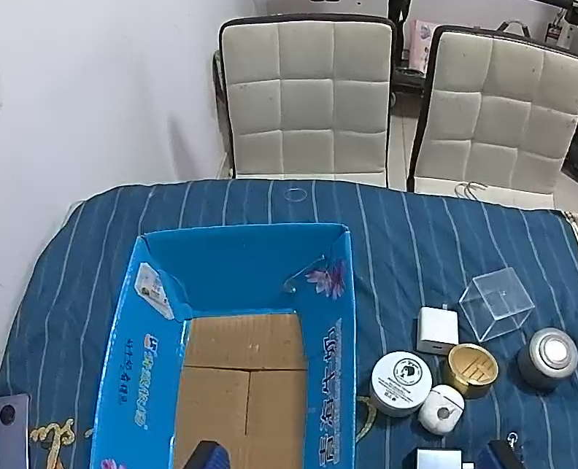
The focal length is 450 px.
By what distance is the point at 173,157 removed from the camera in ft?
4.288

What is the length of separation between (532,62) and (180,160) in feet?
3.371

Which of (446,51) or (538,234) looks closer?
(538,234)

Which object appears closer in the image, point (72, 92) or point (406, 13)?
point (72, 92)

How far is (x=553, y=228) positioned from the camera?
67.6 cm

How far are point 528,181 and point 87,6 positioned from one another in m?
1.184

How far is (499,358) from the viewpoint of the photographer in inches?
20.88

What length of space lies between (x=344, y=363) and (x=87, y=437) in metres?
0.351

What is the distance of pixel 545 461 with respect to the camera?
0.428m

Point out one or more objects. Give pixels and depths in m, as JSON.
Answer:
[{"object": "open blue cardboard box", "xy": [233, 370], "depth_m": 0.551}, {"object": "phone", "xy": [10, 451], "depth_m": 0.485}]

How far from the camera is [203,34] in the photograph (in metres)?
1.402

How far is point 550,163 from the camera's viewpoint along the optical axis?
1088 mm

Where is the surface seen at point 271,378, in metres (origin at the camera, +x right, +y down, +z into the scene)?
(-0.024, 0.179, 0.541)

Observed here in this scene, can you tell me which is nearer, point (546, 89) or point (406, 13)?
point (546, 89)

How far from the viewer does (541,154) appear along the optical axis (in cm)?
107.9

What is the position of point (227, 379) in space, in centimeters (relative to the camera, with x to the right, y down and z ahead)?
(-8.1, 18.2, 54.5)

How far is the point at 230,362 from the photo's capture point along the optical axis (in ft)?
1.827

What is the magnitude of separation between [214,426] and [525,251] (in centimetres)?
53.6
